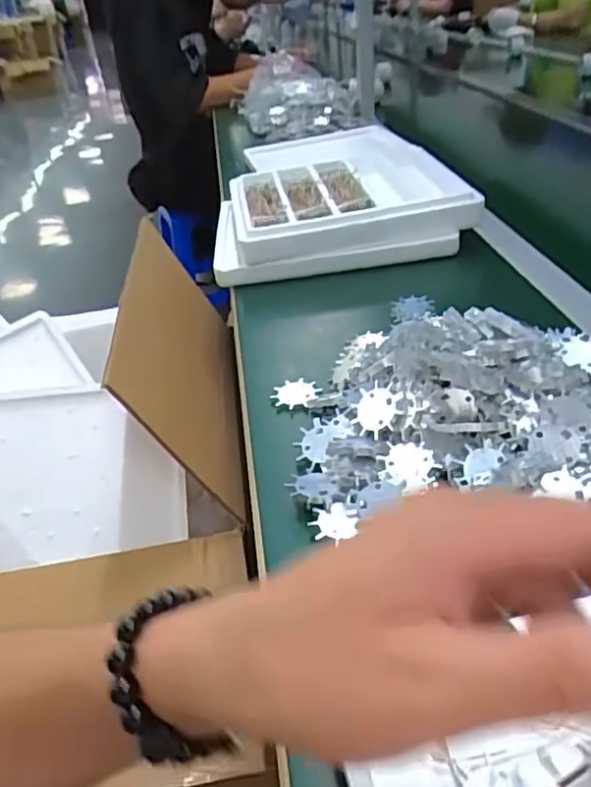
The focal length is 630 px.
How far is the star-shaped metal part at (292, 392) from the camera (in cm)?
51.2
